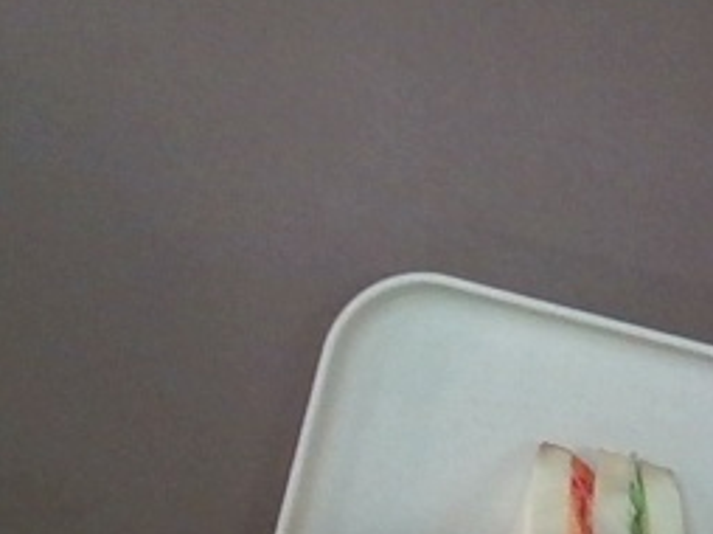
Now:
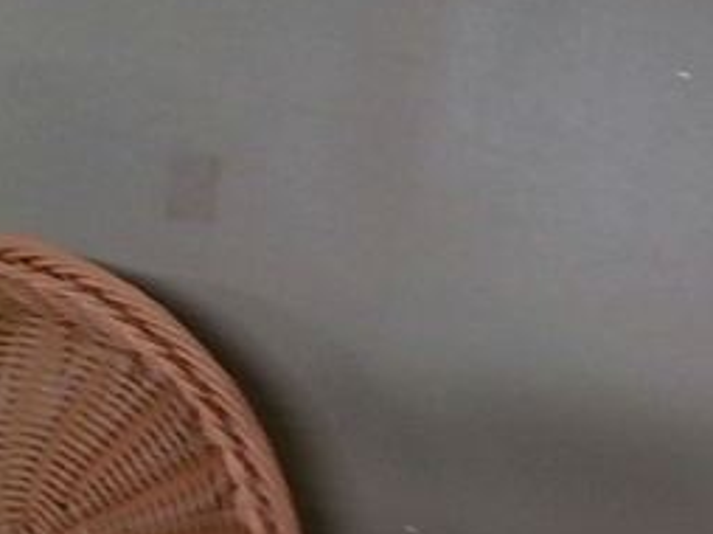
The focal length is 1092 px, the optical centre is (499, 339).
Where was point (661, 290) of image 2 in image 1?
[151, 22]
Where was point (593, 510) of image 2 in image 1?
[60, 288]
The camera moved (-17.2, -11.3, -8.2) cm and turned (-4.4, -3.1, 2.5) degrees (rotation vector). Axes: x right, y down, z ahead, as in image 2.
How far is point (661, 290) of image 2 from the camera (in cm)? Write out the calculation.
Match in image 1: (151, 22)
Lens distortion: small
Without the rotation = (151, 22) rotated by (4.4, 3.1, -2.5) degrees = (192, -51)
Parallax in x = 192 - 661 = -469 px
Pixels from centre = 192 - 499 = -307 px
Depth = (focal length * move right - pixels from centre * move ahead) / parallax = (1092 * (-17.2) - (-307) * (-8.2)) / (-469) = (-18782.4 - 2517.4) / (-469) = -21299.8 / (-469) = 45.4 cm
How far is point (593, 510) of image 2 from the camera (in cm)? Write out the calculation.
Match in image 1: (60, 288)
Lens distortion: small
Without the rotation = (60, 288) rotated by (4.4, 3.1, -2.5) degrees = (121, 223)
Parallax in x = 121 - 593 = -472 px
Pixels from centre = 121 - 499 = -378 px
Depth = (focal length * move right - pixels from centre * move ahead) / parallax = (1092 * (-17.2) - (-378) * (-8.2)) / (-472) = (-18782.4 - 3099.6) / (-472) = -21882 / (-472) = 46.4 cm
